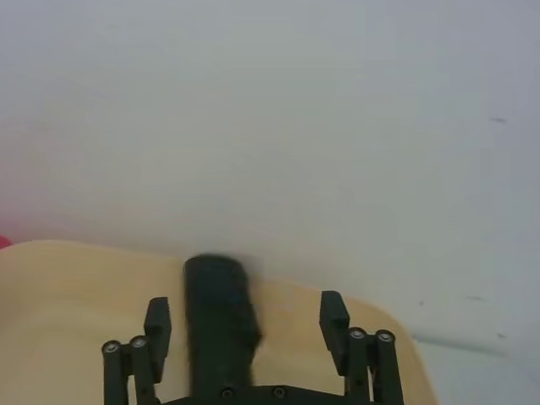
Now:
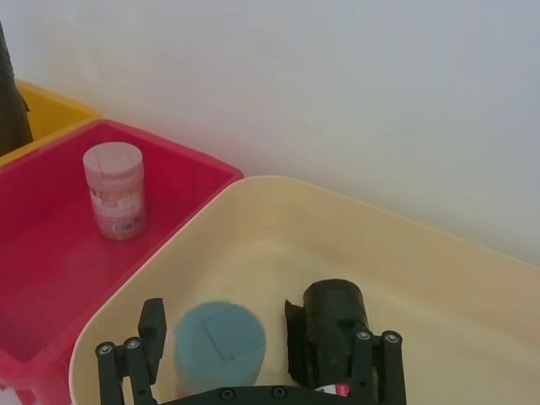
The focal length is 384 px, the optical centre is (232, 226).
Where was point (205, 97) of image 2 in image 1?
out of view
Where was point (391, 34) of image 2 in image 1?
[114, 99]
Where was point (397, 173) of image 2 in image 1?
[158, 215]
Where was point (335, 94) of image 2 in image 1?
[86, 153]
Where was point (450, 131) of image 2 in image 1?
[185, 173]
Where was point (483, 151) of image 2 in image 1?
[213, 186]
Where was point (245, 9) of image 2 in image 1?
out of view
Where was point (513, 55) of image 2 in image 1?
[204, 109]
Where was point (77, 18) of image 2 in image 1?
out of view
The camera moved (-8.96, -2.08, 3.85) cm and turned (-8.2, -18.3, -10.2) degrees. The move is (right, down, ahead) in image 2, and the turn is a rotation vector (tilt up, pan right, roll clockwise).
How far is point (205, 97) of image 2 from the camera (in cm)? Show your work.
Match in image 1: out of view, so can't triangulate
Depth ≈ 39.0 cm
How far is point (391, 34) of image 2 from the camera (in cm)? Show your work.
Match in image 1: (114, 99)
Lens distortion: small
With the camera's turn undone = (114, 99) rotated by (8.2, 18.3, 10.2) degrees = (266, 32)
Shift in x = 266 - 391 = -125 px
Pixels from centre = 266 - 232 = 34 px
Depth = (focal length × move right - pixels from centre × move ahead) / shift = (384 × (-8.96) - 34 × 3.85) / (-125) = (-3440.64 - 130.9) / (-125) = -3571.54 / (-125) = 28.6 cm
